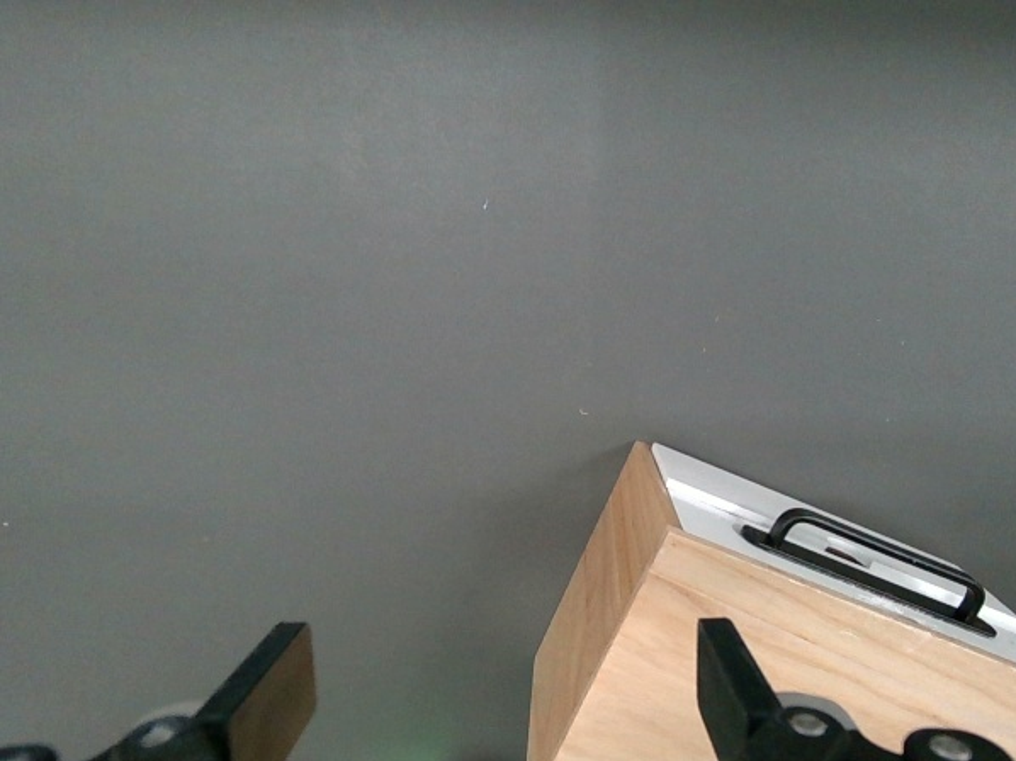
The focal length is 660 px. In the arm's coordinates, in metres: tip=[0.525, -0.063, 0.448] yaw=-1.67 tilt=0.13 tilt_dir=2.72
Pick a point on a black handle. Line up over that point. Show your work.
Black handle: at (794, 517)
Going straight down, the gripper lands at: (557, 378)
Gap right in the image: about 0.169 m
Gap up in the image: about -0.077 m
Image right, in the arm's axes = (cos(yaw), sin(yaw)) = (cos(-1.67), sin(-1.67)) = (-0.099, -0.995)
Image up, in the arm's axes = (-sin(yaw), cos(yaw)) = (0.995, -0.099)
Move = gap right * image right + gap up * image up = 0.169 * (-0.099, -0.995) + (-0.077) * (0.995, -0.099) = (-0.093, -0.161) m
Target = tip + move = (0.525, -0.063) + (-0.093, -0.161) = (0.432, -0.224) m
Distance to move = sqrt((-0.093)^2 + (-0.161)^2) = 0.186 m
Lined up before the move (within 0.02 m)? 0.186 >= 0.02, so no
